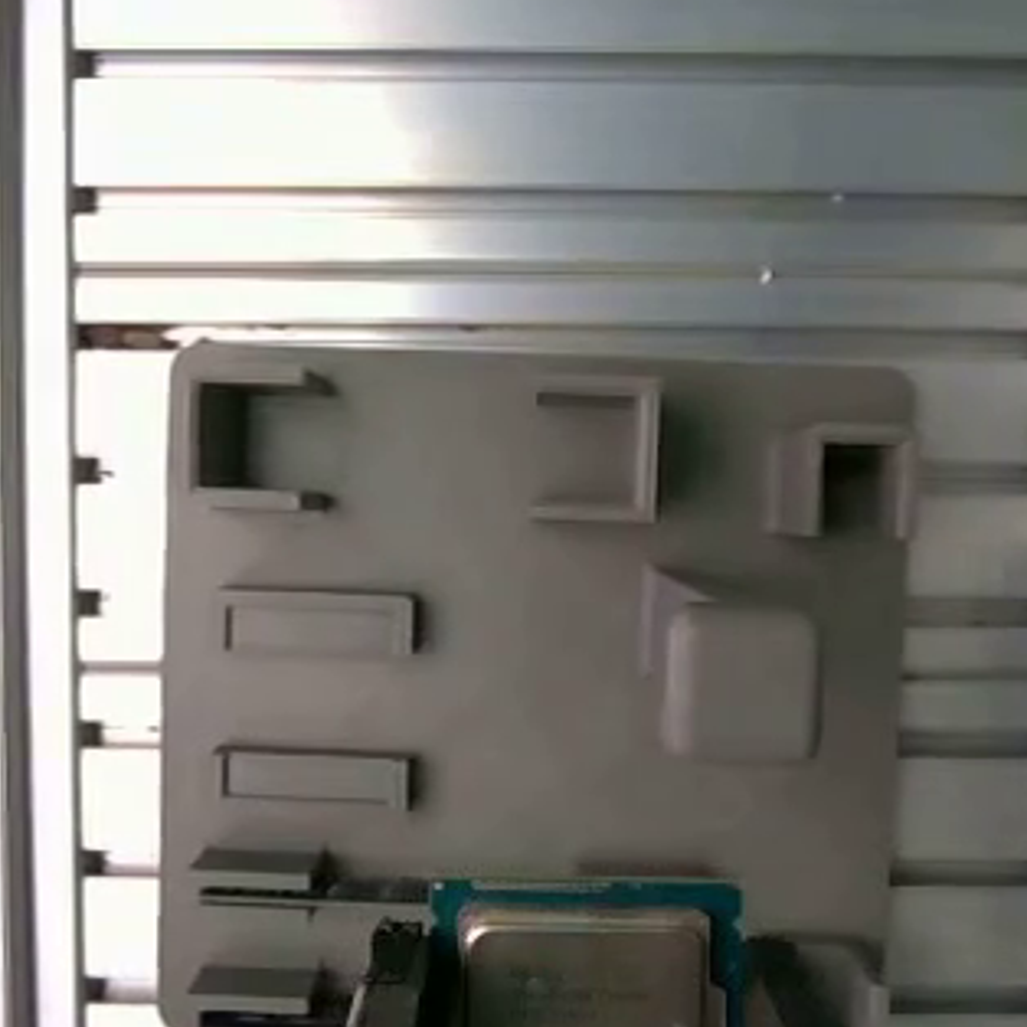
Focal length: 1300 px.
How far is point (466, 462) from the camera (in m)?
0.379
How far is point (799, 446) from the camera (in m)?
0.348
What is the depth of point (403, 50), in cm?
38.0
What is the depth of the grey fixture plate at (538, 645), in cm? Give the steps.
Actual size: about 21.8 cm
Edge pixels: (164, 691), (900, 704)
Apparent size = sqrt((900 - 164)^2 + (704 - 691)^2) = 736 px
Depth = focal length * actual size / apparent size = 1300 * 21.8 / 736 = 38.5 cm
